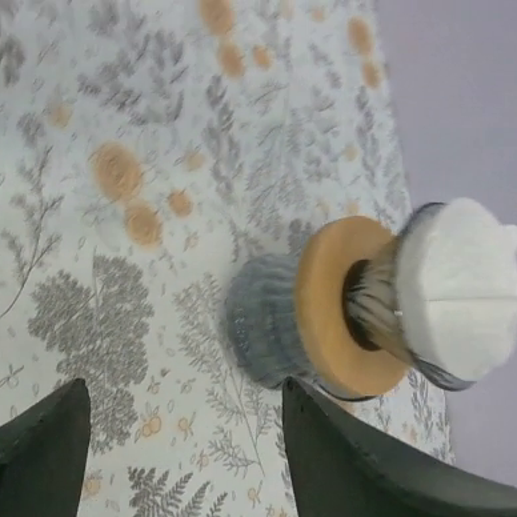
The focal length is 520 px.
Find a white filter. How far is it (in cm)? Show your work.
Position in the image: (460, 285)
Edge pixels: (457, 200), (464, 379)
Apparent size = √((464 − 457)² + (379 − 200)²) = 179 px
True size ≈ 9.8 cm
Distance from the camera = focal length × true size / apparent size = 520 × 9.8 / 179 = 28.5 cm
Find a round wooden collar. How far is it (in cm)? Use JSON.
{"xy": [363, 372], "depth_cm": 33.2}
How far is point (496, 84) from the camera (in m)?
0.492
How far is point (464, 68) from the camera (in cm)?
51.2
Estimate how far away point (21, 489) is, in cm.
8.8
